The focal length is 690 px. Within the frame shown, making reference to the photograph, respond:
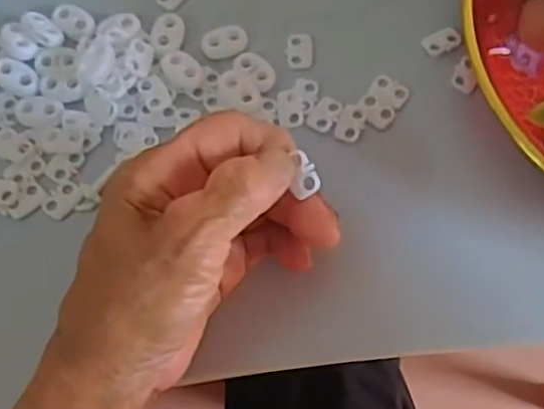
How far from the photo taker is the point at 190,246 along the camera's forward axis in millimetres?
233

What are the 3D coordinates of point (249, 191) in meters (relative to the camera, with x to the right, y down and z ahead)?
(-0.008, -0.004, 0.247)

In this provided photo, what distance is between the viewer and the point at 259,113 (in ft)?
1.083

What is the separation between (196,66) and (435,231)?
0.135 meters

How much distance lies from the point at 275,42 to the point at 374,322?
14.4 centimetres

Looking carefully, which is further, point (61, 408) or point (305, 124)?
point (305, 124)

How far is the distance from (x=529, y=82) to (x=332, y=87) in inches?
3.67

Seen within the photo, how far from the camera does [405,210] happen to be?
1.033 ft

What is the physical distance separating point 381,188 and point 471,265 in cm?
5.4

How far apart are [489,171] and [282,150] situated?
0.355 ft

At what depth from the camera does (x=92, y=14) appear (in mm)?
350

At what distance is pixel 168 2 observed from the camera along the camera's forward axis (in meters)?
0.356

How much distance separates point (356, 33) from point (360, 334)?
0.147 metres

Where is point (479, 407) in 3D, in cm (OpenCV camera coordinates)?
(29.7, 28.9, 94.3)

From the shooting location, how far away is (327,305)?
0.304 meters

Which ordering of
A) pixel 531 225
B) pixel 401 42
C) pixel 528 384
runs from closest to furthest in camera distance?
pixel 531 225
pixel 401 42
pixel 528 384

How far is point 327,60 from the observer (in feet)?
1.122

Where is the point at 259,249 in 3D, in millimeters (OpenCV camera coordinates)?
(-5, 20, 295)

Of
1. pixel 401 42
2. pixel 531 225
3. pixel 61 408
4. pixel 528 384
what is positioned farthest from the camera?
pixel 528 384

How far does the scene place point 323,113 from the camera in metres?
0.329

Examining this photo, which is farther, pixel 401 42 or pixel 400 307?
pixel 401 42

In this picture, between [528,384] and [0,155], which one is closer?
[0,155]

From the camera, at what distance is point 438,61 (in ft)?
1.115
